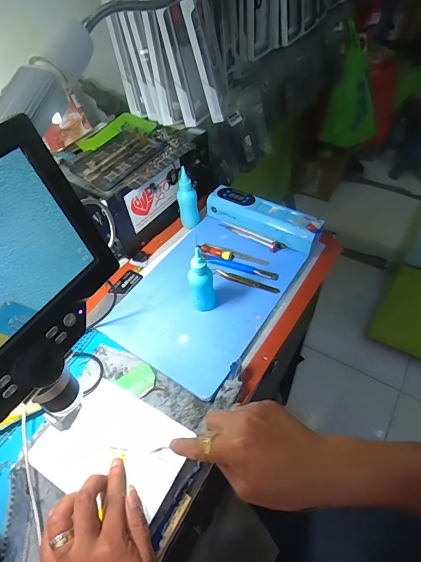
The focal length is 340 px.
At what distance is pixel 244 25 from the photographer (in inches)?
32.51

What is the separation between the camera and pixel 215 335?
0.488m

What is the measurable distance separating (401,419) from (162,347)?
116.3 centimetres

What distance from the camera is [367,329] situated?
132.1cm

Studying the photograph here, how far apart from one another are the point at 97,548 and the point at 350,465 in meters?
0.237

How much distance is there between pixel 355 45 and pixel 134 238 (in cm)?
125.0

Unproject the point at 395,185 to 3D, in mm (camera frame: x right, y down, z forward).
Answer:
(1113, -574, 2053)

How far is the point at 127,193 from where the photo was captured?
525 millimetres

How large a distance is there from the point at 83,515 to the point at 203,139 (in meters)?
0.572

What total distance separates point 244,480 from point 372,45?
164.2 cm

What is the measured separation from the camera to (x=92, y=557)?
0.304 metres

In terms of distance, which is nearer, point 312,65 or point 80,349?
point 80,349

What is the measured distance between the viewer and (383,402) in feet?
4.143

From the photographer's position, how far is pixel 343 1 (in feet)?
3.878

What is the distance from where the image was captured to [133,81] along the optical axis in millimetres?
607

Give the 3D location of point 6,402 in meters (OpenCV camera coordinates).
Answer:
(-0.131, 0.078, 0.218)

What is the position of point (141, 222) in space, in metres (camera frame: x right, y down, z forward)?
(-0.118, -0.100, 0.583)

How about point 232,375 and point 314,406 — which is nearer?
point 232,375

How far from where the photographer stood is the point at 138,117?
63.0cm

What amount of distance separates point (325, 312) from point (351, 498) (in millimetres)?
1071

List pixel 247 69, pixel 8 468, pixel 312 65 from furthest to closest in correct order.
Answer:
pixel 312 65
pixel 247 69
pixel 8 468

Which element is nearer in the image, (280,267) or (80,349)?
(80,349)

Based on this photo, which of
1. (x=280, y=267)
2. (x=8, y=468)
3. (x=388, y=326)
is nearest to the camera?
(x=8, y=468)
